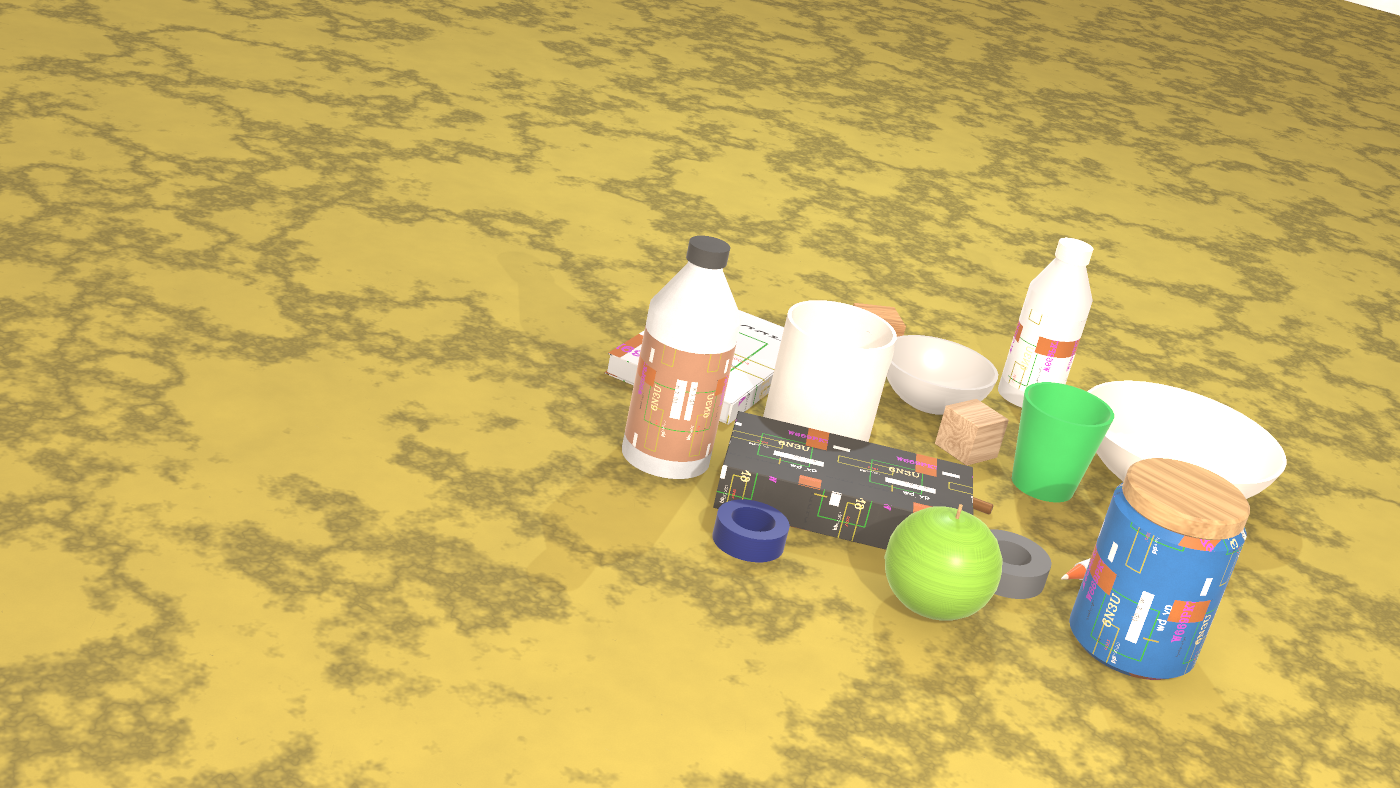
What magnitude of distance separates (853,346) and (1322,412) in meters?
0.53

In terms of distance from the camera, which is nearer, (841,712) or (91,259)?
(841,712)

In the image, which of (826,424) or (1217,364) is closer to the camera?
(826,424)

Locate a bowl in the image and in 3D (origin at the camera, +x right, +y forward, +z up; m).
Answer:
(940, 370), at (0.214, 1.462, 0.021)

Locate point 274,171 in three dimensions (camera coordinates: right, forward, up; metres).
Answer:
(-0.418, 1.616, 0.219)

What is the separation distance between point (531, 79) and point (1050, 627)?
44.97 inches

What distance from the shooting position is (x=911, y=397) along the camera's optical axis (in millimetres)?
1394

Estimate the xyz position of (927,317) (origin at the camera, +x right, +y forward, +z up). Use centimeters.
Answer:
(22.2, 160.4, 7.5)

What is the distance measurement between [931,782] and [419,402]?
50.7 centimetres

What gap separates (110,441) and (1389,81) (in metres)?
2.60

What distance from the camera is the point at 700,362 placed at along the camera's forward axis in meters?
1.19

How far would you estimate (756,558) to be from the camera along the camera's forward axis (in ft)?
3.77

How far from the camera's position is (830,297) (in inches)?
63.08

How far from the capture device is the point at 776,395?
4.290 ft

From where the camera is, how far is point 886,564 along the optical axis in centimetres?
112.0

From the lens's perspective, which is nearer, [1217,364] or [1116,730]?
[1116,730]

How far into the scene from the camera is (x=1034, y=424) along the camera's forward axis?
1289 millimetres

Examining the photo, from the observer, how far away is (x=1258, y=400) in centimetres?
157.9
